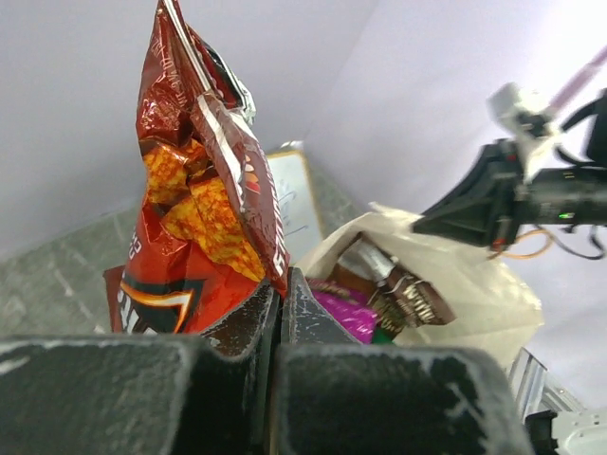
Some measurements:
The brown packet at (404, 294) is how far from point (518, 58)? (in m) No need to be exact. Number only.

0.47

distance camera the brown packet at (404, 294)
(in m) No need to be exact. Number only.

0.51

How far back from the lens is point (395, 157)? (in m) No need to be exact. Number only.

0.85

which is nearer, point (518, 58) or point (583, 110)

point (583, 110)

